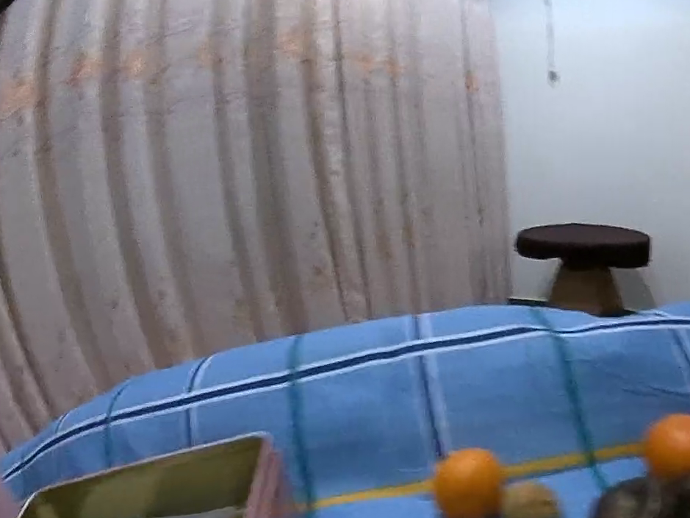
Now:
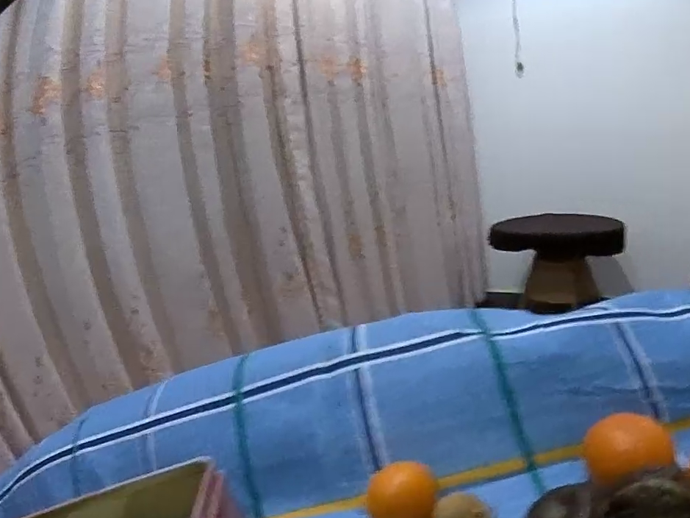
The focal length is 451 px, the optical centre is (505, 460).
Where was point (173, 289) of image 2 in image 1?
[201, 275]
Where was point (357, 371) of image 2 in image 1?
[421, 357]
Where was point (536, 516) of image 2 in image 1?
[607, 505]
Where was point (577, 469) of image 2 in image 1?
[637, 466]
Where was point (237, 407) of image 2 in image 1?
[292, 386]
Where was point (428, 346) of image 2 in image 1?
[494, 338]
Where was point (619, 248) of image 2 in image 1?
[644, 261]
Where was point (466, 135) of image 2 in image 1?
[497, 140]
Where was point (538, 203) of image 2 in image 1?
[565, 212]
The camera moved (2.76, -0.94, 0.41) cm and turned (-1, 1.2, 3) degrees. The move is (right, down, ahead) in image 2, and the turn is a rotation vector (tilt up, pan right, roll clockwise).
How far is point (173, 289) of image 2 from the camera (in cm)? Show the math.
In image 1: (201, 275)
Lens distortion: too large to triangulate
Depth ≈ 81.0 cm
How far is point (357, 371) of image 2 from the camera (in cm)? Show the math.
In image 1: (421, 357)
Lens distortion: too large to triangulate
Depth ≈ 24.0 cm
